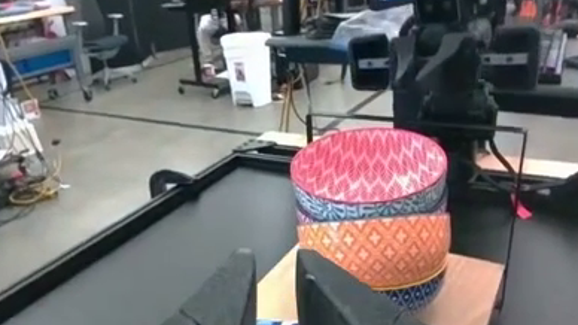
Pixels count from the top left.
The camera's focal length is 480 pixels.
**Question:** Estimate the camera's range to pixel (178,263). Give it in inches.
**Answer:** 23 inches

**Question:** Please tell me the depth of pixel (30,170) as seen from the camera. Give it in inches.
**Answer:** 120 inches

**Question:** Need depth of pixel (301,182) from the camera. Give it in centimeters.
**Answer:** 37 centimeters

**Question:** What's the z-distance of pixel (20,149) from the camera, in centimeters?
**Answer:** 309 centimeters

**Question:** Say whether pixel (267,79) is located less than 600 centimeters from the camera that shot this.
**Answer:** Yep

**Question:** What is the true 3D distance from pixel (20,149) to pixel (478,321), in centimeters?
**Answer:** 334 centimeters

